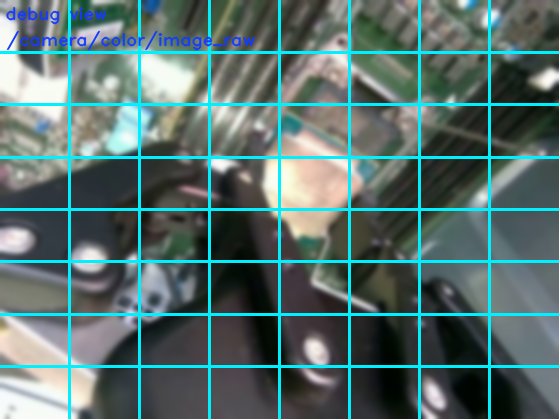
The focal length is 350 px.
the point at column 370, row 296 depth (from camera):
4.2 inches
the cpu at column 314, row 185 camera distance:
5.7 inches
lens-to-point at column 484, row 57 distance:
6.6 inches
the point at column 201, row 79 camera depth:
7.1 inches
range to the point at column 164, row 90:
7.4 inches
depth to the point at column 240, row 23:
6.5 inches
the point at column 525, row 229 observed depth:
6.8 inches
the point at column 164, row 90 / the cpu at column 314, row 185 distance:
4.1 inches
